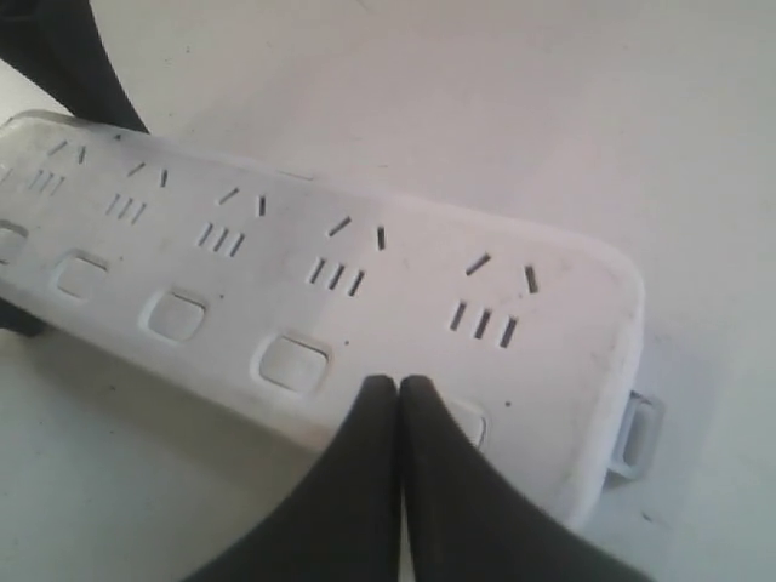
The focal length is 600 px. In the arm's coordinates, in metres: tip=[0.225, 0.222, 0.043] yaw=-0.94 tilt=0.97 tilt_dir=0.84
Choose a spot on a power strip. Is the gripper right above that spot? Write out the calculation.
Power strip: pixel (262, 287)
Where the gripper would land: (422, 474)
Error right in the picture ≈ -0.032 m
Error up in the picture ≈ 0.038 m
Picture right, in the arm's axes = (cos(yaw), sin(yaw)) = (cos(-0.94), sin(-0.94)) = (0.590, -0.808)
Picture up, in the arm's axes = (-sin(yaw), cos(yaw)) = (0.808, 0.590)
Move = error right × picture right + error up × picture up = -0.032 × (0.590, -0.808) + 0.038 × (0.808, 0.590) = (0.012, 0.048) m
New position = tip + move = (0.225, 0.222) + (0.012, 0.048) = (0.237, 0.270) m
Distance to move = √(0.012² + 0.048²) = 0.049 m
Lined up (within 0.02 m)? 0.049 ≥ 0.02, so no
